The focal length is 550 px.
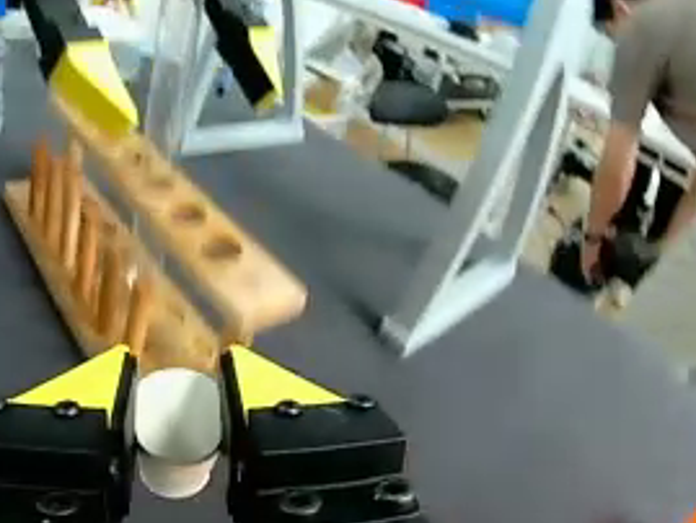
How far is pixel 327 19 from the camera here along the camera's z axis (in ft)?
10.645

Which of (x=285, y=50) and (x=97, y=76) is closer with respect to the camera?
(x=97, y=76)

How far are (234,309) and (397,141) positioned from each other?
286.2cm

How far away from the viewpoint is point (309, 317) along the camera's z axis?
362 millimetres

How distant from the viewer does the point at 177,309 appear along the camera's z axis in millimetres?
309

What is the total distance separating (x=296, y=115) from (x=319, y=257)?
0.221m

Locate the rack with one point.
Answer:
[148,234]

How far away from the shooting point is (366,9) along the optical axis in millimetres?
2032

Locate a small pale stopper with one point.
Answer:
(177, 438)

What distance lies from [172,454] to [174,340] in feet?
0.646

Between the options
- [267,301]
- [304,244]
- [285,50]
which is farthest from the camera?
[285,50]

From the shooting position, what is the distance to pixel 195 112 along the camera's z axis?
478 millimetres

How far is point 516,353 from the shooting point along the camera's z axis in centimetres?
39.5

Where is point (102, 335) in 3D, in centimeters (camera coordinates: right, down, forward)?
(-12.6, 4.2, 26.6)

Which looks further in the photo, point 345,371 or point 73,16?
point 345,371

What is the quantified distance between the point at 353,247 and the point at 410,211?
106 millimetres

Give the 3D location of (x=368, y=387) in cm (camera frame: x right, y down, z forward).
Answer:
(1.5, 7.6, 32.7)

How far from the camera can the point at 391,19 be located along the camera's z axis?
199.0cm

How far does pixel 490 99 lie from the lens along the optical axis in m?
3.760
